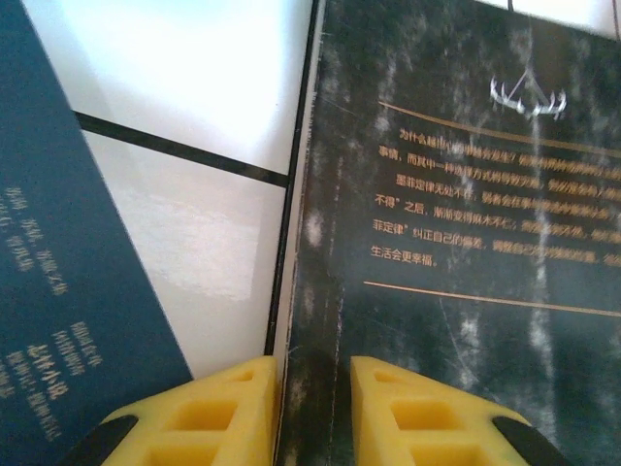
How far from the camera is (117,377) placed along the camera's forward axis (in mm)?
77

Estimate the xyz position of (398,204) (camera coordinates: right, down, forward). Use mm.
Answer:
(25, -8, 105)

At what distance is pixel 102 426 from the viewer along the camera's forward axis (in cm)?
6.2

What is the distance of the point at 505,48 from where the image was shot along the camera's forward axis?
12.8cm

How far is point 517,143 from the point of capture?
0.12 metres

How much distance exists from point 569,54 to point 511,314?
9.5 centimetres

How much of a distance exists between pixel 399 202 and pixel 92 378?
0.08 m

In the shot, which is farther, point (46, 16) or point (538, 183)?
point (538, 183)

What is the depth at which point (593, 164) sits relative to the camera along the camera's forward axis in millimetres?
124

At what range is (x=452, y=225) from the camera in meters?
0.11

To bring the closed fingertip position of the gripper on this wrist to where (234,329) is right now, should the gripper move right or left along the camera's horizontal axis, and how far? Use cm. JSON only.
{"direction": "left", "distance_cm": 2.0}

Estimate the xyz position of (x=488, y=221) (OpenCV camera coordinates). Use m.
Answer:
(0.052, -0.004, 0.111)

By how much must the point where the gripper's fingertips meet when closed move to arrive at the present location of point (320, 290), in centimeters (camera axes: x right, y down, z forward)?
(0.2, -2.1, 0.0)

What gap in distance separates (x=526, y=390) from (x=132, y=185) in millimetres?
116

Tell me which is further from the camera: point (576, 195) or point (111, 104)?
point (576, 195)

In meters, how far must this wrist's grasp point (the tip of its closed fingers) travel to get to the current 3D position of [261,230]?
0.04

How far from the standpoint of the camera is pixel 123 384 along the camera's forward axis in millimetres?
77

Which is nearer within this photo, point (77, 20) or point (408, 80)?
point (77, 20)

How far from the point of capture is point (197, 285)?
0.10 metres

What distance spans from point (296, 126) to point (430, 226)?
0.05 meters

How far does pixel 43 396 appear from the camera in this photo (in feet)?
0.23

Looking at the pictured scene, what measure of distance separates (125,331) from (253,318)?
3.2 centimetres

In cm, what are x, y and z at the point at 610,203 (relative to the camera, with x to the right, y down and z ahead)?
(9.7, -1.0, 12.2)

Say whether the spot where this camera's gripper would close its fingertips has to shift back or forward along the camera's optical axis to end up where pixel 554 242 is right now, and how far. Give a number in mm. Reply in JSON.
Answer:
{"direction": "forward", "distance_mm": 22}

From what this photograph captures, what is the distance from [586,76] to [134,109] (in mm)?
147
